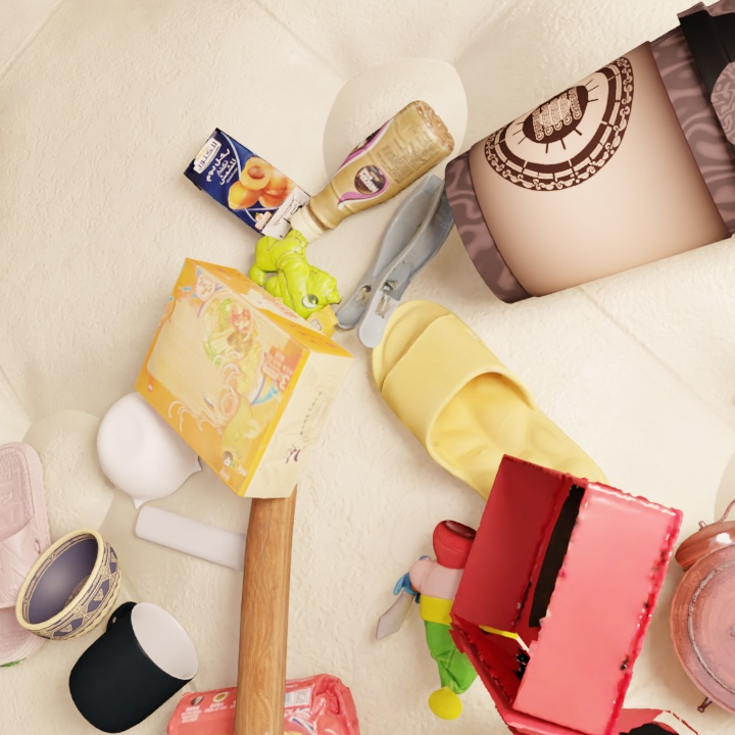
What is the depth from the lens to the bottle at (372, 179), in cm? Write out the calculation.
Edge pixels: (298, 232), (441, 119)
Real span parallel to the image plane ≈ 17.0 cm
Span in pixels = √((441 - 298)² + (232 - 119)²) = 182 px
Focal length ≈ 940 px
Distance from the camera = focal length × real span / span in pixels = 940 × 17.0 / 182 = 87.8 cm
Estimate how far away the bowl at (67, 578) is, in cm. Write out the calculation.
Edge pixels: (67, 534), (67, 639)
Real span parallel to the image plane ≈ 10.4 cm
Span in pixels = 639 - 534 = 105 px
Distance from the camera = focal length × real span / span in pixels = 940 × 10.4 / 105 = 93.1 cm
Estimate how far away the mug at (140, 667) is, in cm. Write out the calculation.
Edge pixels: (80, 714), (175, 619)
Real span parallel to the image plane ≈ 12.7 cm
Span in pixels = √((175 - 80)² + (714 - 619)²) = 134 px
Distance from the camera = focal length × real span / span in pixels = 940 × 12.7 / 134 = 89.1 cm
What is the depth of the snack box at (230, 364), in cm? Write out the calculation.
Edge pixels: (278, 299), (203, 463)
Real span parallel to the image plane ≈ 16.5 cm
Span in pixels = √((278 - 203)² + (463 - 299)²) = 180 px
Distance from the camera = focal length × real span / span in pixels = 940 × 16.5 / 180 = 86.2 cm
